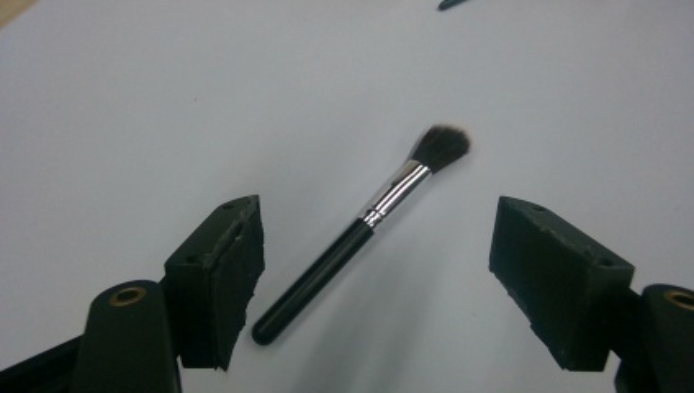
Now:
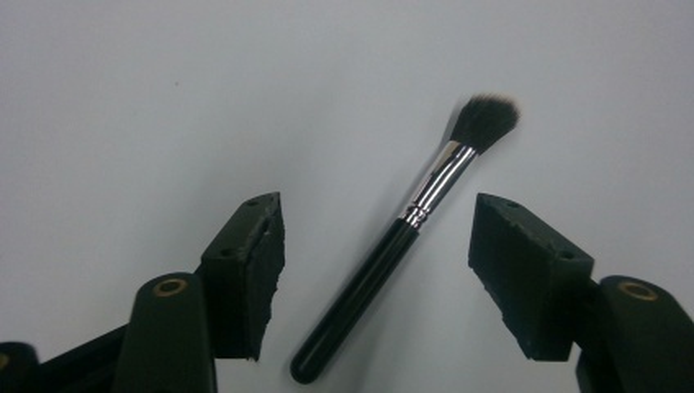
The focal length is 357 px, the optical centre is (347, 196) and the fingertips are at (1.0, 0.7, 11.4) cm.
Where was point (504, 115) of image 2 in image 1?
[457, 141]
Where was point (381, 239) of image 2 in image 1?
[342, 234]
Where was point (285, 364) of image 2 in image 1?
[248, 330]
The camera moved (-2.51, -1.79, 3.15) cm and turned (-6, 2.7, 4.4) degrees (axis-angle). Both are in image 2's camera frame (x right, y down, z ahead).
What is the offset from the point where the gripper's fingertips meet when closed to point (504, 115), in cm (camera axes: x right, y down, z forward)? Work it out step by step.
Match in image 1: (457, 141)
Lens distortion: small
With the camera's turn undone = (457, 141) rotated by (6, -2.7, -4.4) degrees = (435, 95)
Disparity in x = 435 - 504 = -69 px
Pixels from centre = 435 - 347 = 88 px
Depth = (focal length * move right - pixels from centre * move ahead) / disparity = (357 * (-2.51) - 88 * 3.15) / (-69) = (-896.07 - 277.2) / (-69) = -1173.27 / (-69) = 17.0 cm
Right of the camera = (x - centre x) * depth / focal length = (504 - 347) * 17.0 / 357 = 7.5 cm
Down from the camera = (y - centre y) * depth / focal length = (115 - 196) * 17.0 / 357 = -3.9 cm
Offset = (right, down, depth) - fingertips = (7.5, -3.9, 17.0) - (1.0, 0.7, 11.4) = (6.5, -4.6, 5.6) cm
Between the fingers? no
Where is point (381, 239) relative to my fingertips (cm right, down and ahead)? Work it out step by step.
Match in image 1: (342, 234)
Lens distortion: small
With the camera's turn undone = (342, 234) rotated by (6, -2.7, -4.4) degrees = (327, 197)
Disparity in x = 327 - 381 = -54 px
Pixels from centre = 327 - 347 = -20 px
Depth = (focal length * move right - pixels from centre * move ahead) / disparity = (357 * (-2.51) - (-20) * 3.15) / (-54) = (-896.07 - (-63)) / (-54) = -833.07 / (-54) = 15.4 cm
Right of the camera = (x - centre x) * depth / focal length = (381 - 347) * 15.4 / 357 = 1.5 cm
Down from the camera = (y - centre y) * depth / focal length = (239 - 196) * 15.4 / 357 = 1.9 cm
Offset = (right, down, depth) - fingertips = (1.5, 1.9, 15.4) - (1.0, 0.7, 11.4) = (0.5, 1.2, 4.0) cm
Between the fingers? no
